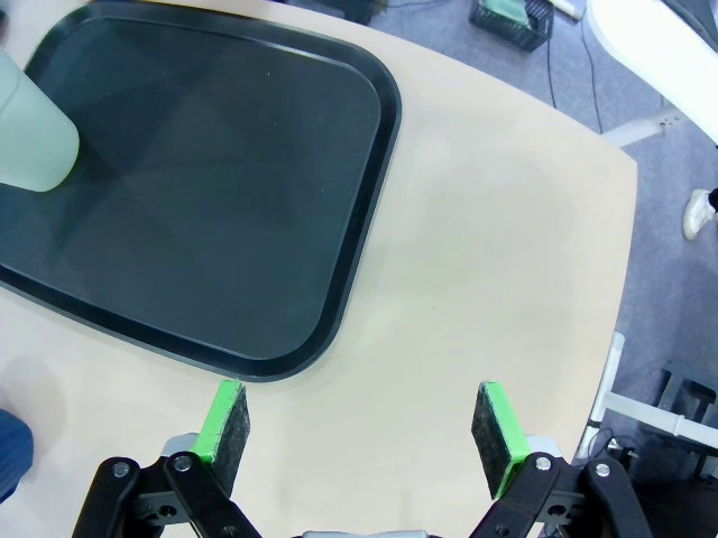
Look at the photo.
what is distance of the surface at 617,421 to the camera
It's about 51.5 inches away.

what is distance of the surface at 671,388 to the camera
It's about 50.6 inches away.

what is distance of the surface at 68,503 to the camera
It's about 10.1 inches away.

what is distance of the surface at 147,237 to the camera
It's about 10.7 inches away.

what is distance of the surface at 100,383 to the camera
It's about 10.6 inches away.

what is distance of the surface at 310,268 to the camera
It's about 11.5 inches away.

